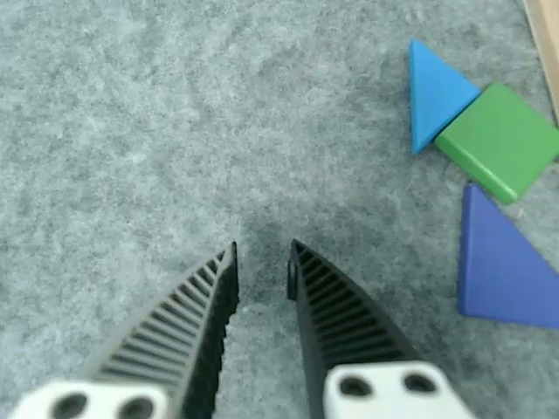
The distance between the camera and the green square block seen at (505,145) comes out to 14.3 cm.
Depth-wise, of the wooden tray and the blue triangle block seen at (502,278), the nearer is the blue triangle block.
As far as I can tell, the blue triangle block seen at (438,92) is 15.2 cm from the camera.
